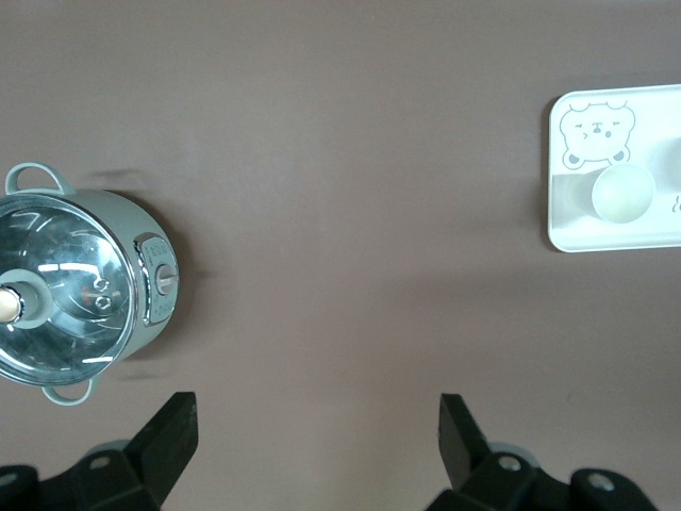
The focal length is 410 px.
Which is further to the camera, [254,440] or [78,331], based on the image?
[254,440]

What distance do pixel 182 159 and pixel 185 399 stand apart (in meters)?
0.529

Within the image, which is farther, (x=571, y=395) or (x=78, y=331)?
(x=571, y=395)

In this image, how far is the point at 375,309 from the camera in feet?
2.050

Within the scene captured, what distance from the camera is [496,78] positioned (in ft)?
1.865

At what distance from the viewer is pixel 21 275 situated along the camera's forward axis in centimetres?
46.4

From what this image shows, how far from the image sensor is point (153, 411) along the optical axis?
664 millimetres

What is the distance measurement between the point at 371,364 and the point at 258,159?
0.353 m

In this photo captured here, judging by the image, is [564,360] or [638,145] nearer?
[638,145]

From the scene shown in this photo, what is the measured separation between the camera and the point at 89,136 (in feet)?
1.969

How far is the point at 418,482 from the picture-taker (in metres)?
0.666

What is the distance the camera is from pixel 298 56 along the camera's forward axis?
1.880 ft

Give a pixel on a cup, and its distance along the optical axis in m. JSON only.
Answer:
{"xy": [623, 194], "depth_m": 0.501}

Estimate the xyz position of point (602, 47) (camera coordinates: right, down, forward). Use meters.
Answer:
(0.353, -0.290, 0.558)

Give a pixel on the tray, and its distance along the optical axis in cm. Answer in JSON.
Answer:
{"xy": [596, 240], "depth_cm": 58.9}

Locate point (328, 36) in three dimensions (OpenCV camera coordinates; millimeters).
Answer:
(-22, -309, 568)

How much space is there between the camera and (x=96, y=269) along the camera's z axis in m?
0.557

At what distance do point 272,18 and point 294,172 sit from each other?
0.212 metres

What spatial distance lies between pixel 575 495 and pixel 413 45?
1.929 ft
